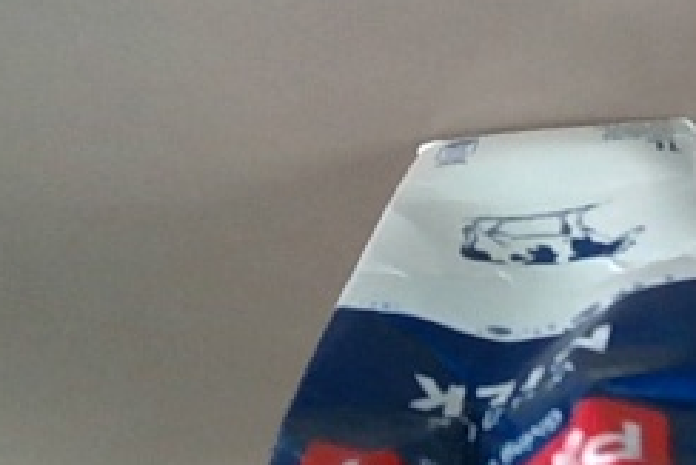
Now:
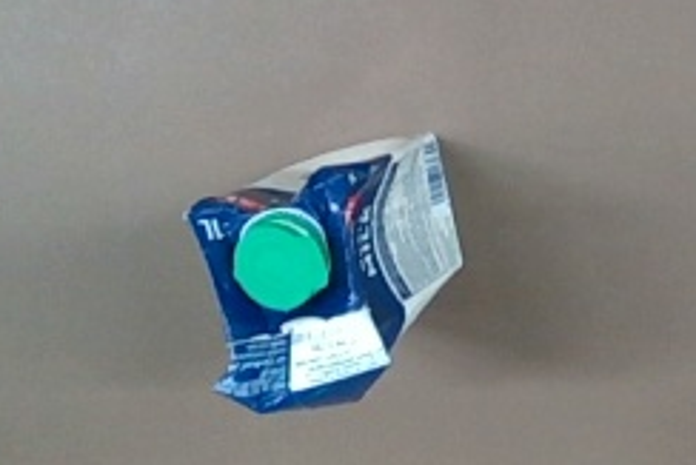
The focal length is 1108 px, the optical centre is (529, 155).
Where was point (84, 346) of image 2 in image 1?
[15, 399]
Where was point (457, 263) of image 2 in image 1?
out of view
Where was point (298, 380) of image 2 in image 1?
out of view
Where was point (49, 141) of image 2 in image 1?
out of view
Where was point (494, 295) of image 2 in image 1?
out of view
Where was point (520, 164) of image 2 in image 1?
out of view
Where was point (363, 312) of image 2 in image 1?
out of view
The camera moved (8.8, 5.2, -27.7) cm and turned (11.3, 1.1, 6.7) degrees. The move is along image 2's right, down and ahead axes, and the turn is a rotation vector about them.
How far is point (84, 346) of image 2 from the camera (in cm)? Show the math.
Same point in image 1: (15, 399)
Lens distortion: small
Corrected for the turn = (15, 399) rotated by (-11.3, -1.1, -6.7) degrees = (-2, 712)
Parallax in y = 712 − 346 = 366 px
Pixels from centre = 712 − 155 = 557 px
Depth = (focal length × move down − pixels from centre × move ahead) ÷ parallax = (1108 × 5.2 − 557 × (-27.7)) ÷ 366 = (5761.6 − (-15428.9)) ÷ 366 = 21190.5 ÷ 366 = 57.9 cm
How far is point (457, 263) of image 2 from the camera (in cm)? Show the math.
Same point in image 1: out of view, so can't triangulate
Depth ≈ 55.2 cm
